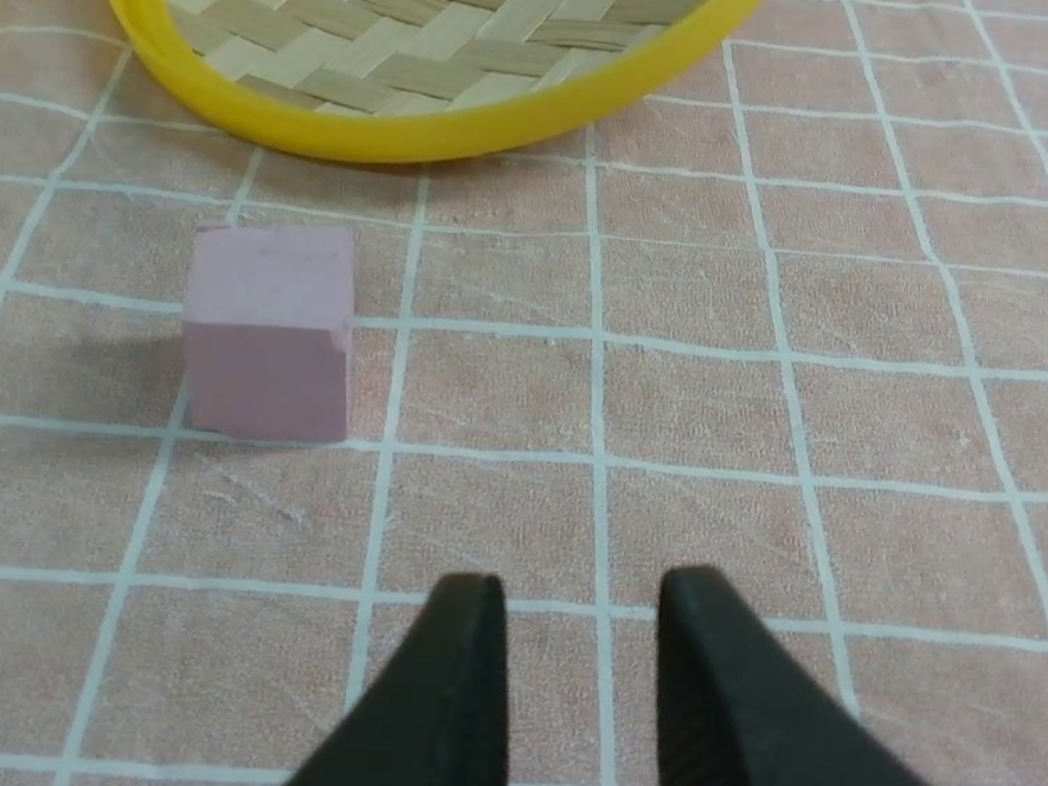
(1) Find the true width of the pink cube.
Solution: Around 34 mm.
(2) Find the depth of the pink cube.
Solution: Around 270 mm.
